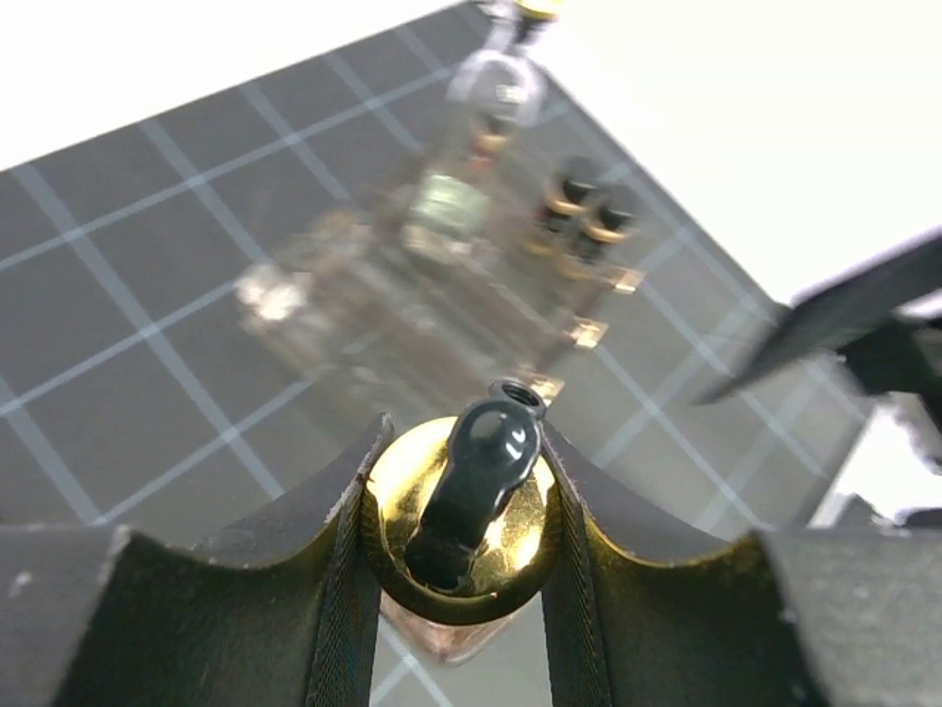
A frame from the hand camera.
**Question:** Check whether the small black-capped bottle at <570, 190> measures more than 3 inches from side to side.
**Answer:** No.

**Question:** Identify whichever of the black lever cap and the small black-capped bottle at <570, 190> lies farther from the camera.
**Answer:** The small black-capped bottle.

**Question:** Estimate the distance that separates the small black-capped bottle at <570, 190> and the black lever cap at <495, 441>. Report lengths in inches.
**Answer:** 18.5 inches.

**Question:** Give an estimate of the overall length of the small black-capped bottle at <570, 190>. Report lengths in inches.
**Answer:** 4.2 inches.

